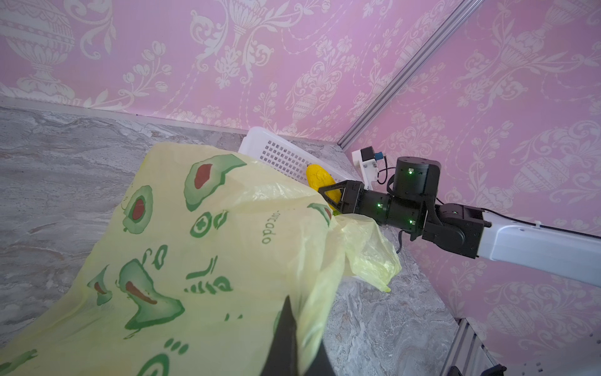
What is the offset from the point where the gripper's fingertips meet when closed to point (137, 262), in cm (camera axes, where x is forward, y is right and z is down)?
(6.3, -11.9, 0.3)

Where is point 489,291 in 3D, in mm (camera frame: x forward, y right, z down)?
(640, 582, 304)

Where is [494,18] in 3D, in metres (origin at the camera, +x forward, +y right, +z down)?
(0.603, 0.562, -0.446)

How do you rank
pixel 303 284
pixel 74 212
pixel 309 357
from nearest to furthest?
pixel 309 357 → pixel 303 284 → pixel 74 212

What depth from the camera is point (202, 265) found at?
0.129m

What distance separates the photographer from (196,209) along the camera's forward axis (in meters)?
0.149

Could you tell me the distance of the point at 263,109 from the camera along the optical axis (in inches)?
24.22

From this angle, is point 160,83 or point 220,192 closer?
point 220,192

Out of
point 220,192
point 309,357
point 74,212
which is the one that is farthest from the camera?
point 74,212

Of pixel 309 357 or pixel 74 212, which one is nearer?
pixel 309 357

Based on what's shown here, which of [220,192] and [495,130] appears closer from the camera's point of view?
[220,192]

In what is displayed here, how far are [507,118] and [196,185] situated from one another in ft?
2.683

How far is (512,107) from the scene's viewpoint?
0.587m

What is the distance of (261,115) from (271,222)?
21.85 inches

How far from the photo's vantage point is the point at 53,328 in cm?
18.8

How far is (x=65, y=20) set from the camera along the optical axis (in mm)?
315

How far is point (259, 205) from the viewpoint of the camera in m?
0.138

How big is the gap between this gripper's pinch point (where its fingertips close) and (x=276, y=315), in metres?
0.011

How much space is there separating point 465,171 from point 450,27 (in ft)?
1.400

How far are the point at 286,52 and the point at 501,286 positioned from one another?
0.859 metres

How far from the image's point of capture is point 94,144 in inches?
14.40

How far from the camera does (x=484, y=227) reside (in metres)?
0.312

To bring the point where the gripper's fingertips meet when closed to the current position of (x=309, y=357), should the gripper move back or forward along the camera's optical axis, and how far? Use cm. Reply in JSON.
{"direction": "back", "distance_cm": 3.3}

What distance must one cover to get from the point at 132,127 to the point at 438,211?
59.6 cm

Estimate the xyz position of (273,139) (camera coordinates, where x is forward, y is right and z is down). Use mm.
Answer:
(483, -56, -97)

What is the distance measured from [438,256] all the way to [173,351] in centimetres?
84.7

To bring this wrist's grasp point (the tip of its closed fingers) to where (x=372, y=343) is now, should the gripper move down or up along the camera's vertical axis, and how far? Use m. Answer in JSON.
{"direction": "down", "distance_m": 0.261}
